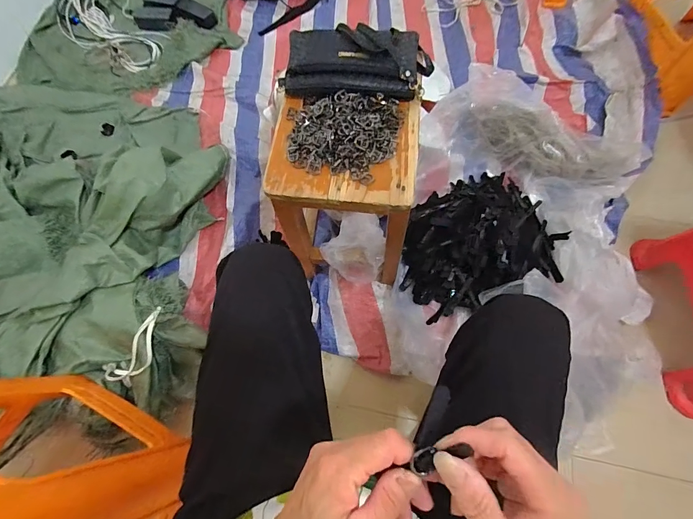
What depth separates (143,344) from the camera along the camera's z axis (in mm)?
691

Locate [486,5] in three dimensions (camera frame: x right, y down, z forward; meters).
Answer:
(0.478, -0.871, 1.192)

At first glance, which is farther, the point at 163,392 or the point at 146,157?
the point at 146,157

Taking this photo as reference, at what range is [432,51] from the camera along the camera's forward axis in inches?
44.92

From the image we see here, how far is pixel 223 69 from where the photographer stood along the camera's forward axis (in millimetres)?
1135

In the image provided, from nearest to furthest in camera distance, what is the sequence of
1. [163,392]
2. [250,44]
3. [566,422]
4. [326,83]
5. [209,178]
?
[326,83]
[566,422]
[163,392]
[209,178]
[250,44]

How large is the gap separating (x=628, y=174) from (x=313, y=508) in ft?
3.66

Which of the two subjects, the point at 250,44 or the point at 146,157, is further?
the point at 250,44

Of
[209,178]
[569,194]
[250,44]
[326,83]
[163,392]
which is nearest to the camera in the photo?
[326,83]

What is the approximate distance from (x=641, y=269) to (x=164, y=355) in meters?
1.13

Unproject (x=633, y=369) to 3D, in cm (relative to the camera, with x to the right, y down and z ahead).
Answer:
(56.7, 21.7, 68.8)

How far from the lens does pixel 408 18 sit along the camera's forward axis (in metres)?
1.19

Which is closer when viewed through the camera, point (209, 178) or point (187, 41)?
point (209, 178)

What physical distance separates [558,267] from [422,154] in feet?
1.38

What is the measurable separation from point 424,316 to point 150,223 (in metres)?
0.68

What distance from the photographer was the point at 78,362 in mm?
706

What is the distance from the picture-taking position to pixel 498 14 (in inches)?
46.57

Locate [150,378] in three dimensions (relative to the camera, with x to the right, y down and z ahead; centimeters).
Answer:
(-39.6, 24.0, 70.5)

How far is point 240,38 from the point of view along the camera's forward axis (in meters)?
1.16

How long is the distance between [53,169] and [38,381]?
23.82 inches

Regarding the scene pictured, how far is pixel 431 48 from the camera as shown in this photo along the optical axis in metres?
1.15

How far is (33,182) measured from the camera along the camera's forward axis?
89.6cm

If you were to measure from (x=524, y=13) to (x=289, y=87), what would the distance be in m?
1.06
